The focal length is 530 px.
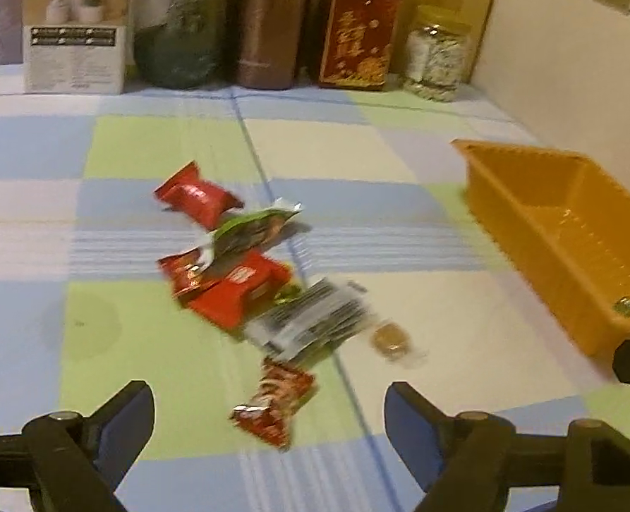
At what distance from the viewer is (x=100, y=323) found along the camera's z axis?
0.326 m

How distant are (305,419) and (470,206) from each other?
1.038ft

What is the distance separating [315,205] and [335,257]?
0.254 feet

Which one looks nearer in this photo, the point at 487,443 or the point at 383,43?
the point at 487,443

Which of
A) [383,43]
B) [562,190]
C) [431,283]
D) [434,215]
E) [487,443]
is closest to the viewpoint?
[487,443]

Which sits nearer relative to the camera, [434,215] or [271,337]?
[271,337]

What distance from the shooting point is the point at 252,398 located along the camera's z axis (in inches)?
11.81

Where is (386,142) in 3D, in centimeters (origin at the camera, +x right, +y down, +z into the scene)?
(8.9, -13.9, 63.7)

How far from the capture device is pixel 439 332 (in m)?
0.382

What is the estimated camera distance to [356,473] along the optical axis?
10.91 inches

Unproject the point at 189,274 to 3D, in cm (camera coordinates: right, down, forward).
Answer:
(-8.7, 1.3, 36.1)

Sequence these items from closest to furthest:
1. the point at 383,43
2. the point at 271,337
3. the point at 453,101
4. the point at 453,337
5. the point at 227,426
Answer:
the point at 227,426, the point at 271,337, the point at 453,337, the point at 383,43, the point at 453,101

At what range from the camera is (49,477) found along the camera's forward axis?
0.071 meters

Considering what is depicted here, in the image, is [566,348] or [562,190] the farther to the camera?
[562,190]

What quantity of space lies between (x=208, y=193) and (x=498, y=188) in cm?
25.2

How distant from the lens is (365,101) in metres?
0.740

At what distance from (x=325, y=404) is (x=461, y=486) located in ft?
0.806

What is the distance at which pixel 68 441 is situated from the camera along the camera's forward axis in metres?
0.083

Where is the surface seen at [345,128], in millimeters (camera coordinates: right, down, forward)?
(39, -160, 648)

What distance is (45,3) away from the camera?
518mm

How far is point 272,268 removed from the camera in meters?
0.361

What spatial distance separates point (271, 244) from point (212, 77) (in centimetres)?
36.6

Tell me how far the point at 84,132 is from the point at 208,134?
14.0 centimetres
